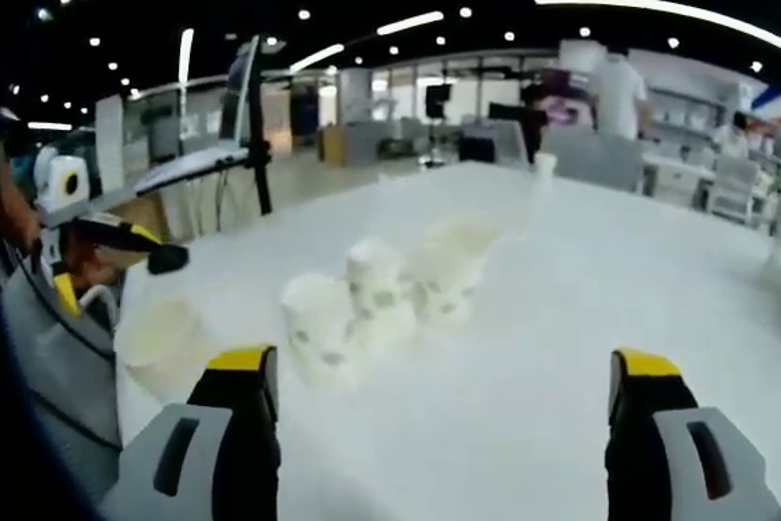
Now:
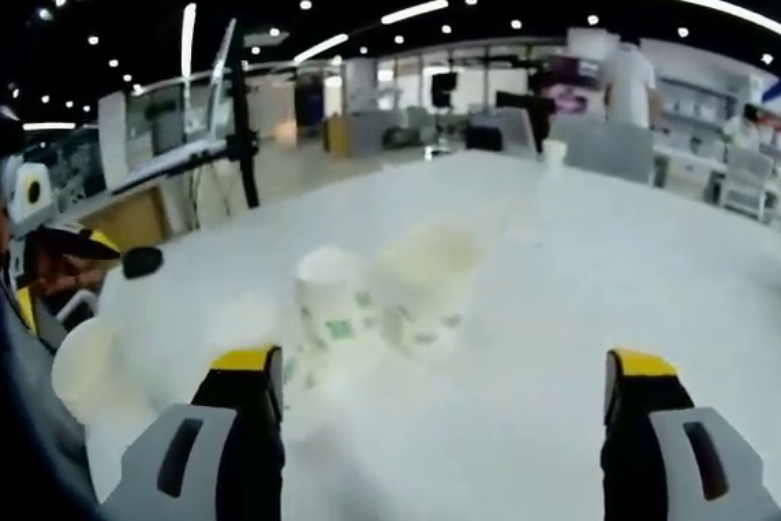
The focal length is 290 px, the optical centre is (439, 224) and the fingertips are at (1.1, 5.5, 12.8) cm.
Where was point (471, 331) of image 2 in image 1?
[474, 328]
